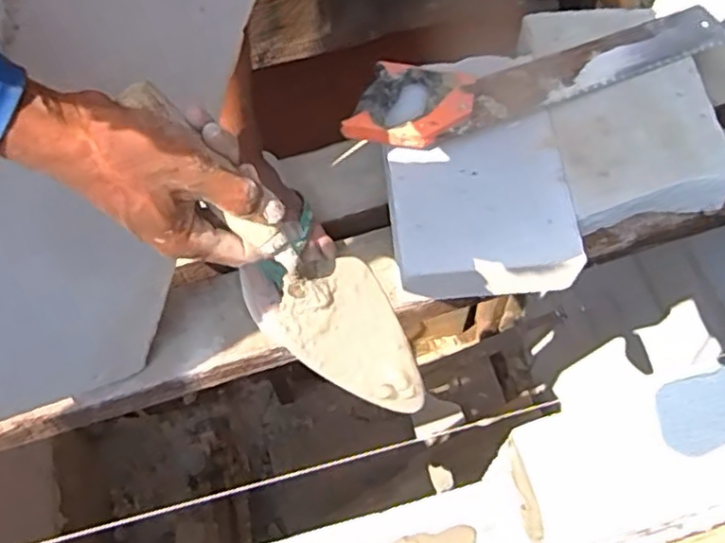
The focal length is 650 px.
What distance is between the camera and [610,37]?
2.726 feet

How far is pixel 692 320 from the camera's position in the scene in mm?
1372

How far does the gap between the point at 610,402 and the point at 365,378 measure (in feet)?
5.132

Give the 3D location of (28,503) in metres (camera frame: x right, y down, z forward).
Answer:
(-0.970, 0.676, 1.902)

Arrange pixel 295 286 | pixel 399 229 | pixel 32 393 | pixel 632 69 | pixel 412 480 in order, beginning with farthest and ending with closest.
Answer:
1. pixel 412 480
2. pixel 632 69
3. pixel 399 229
4. pixel 32 393
5. pixel 295 286

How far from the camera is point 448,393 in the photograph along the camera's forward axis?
2.568 metres

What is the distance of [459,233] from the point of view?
2.369ft

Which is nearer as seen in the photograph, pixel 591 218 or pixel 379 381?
pixel 379 381

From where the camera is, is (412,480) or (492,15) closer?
(492,15)

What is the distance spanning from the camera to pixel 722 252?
3.930ft

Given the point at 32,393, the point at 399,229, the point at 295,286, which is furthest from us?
the point at 399,229

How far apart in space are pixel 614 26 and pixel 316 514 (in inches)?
72.49

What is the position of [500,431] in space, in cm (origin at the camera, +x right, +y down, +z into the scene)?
(51.3, 59.8, 243.9)

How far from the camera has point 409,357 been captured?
1.554ft

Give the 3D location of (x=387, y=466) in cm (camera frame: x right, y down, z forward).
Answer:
(8.7, 67.9, 227.4)

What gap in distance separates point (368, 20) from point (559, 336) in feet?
4.452

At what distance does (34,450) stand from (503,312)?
65.51 inches

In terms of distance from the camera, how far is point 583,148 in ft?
2.477

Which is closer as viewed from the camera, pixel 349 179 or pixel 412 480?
pixel 349 179

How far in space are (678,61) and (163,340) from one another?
0.715 meters

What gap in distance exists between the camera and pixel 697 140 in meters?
0.759

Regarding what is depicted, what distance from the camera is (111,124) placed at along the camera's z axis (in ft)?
1.155

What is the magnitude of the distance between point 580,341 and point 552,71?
4.371 feet
